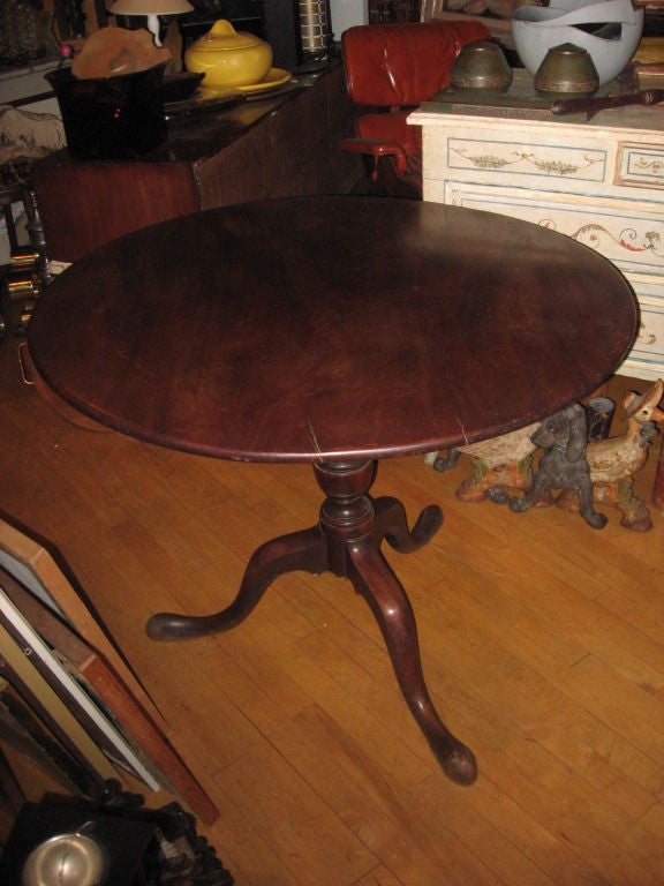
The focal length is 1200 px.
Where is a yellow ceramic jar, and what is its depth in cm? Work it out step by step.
Pixel: (229, 57)
Edge pixels: (185, 53), (271, 61)
Size in the image = √((271 - 185)² + (61 - 53)²) = 86 px
True size ≈ 23.7 cm
Depth = focal length × true size / size in the image = 1200 × 23.7 / 86 = 330.7 cm
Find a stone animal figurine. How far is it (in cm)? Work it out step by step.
Pixel: (561, 464)
Edge pixels: (568, 406), (586, 522)
Size in the image = √((586 - 568)² + (522 - 406)²) = 117 px
True size ≈ 25.2 cm
Depth = focal length × true size / size in the image = 1200 × 25.2 / 117 = 258.5 cm
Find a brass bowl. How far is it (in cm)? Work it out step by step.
Pixel: (566, 73)
Edge pixels: (535, 77), (596, 68)
Size in the image = √((596 - 535)² + (77 - 68)²) = 62 px
True size ≈ 13.4 cm
Depth = focal length × true size / size in the image = 1200 × 13.4 / 62 = 259.4 cm
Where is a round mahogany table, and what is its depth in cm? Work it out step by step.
Pixel: (333, 363)
Edge pixels: (34, 359), (615, 368)
Size in the image = √((615 - 34)² + (368 - 359)²) = 581 px
True size ≈ 98.2 cm
Depth = focal length × true size / size in the image = 1200 × 98.2 / 581 = 202.8 cm
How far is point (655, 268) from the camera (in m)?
2.655
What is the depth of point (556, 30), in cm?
265.9
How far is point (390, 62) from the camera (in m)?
3.624
